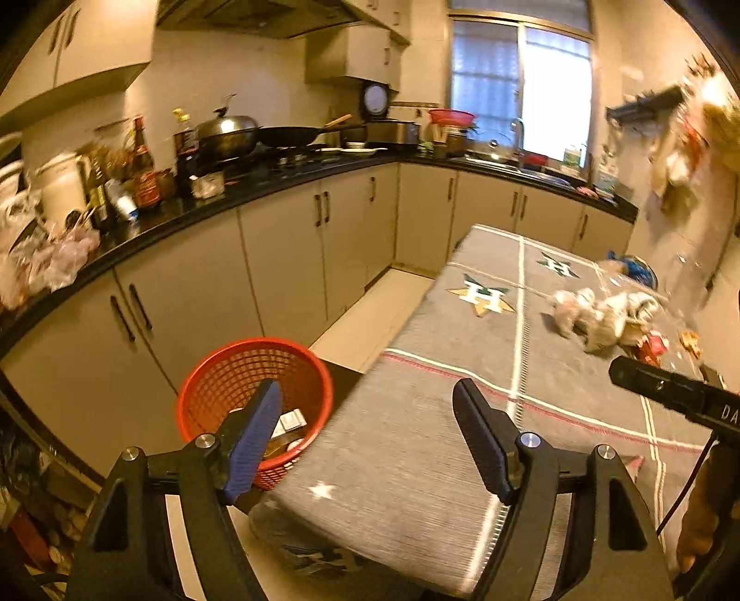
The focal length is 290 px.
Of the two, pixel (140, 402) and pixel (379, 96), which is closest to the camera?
Pixel (140, 402)
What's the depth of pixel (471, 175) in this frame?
Roughly 1.38 meters
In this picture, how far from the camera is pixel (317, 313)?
Roughly 1.29 meters
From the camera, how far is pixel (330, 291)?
Roughly 1.33 meters
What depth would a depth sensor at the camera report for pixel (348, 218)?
Roughly 1.26 meters
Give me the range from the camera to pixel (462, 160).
Roughly 1.51 meters
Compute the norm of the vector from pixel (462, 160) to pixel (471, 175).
Roughly 0.22 meters
